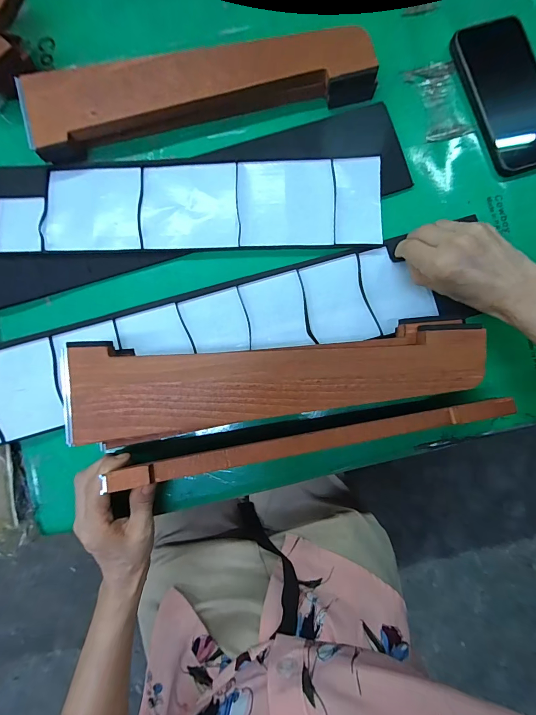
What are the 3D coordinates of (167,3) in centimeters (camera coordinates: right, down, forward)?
(-11.7, -41.2, 39.3)

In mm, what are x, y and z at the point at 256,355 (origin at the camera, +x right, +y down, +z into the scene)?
(-10, -2, 279)

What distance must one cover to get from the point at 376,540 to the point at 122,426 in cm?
35.1

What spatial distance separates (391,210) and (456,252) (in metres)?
0.114

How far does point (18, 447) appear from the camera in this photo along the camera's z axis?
1.108 feet

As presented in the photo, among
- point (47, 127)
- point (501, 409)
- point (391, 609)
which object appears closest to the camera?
point (501, 409)

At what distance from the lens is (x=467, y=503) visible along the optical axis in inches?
39.69

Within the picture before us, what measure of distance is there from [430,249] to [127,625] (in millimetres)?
425

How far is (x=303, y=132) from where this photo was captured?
0.370 metres

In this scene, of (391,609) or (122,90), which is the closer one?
(122,90)

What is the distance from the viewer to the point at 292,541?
1.418ft

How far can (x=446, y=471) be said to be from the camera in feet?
3.305

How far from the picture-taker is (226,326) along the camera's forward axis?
0.344 meters

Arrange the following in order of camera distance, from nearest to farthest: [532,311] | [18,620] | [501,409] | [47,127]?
[532,311] < [501,409] < [47,127] < [18,620]

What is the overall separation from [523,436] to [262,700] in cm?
111.7

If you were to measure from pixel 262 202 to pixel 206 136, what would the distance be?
105mm

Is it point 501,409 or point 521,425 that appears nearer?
point 501,409

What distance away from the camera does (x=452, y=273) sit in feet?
0.916

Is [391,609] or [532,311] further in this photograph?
[391,609]

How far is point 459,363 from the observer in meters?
0.286

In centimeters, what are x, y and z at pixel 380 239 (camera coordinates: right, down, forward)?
(11.6, -12.2, 34.9)

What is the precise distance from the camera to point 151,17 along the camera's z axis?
0.394 m

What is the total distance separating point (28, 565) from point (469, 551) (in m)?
1.274
